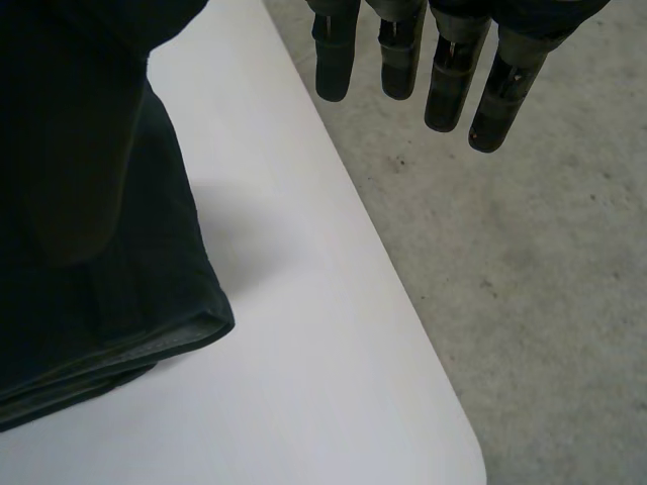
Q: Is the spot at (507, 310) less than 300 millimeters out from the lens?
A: No
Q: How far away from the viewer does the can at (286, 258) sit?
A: No can in view
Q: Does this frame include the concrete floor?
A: Yes
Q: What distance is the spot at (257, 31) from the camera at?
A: Roughly 538 millimeters
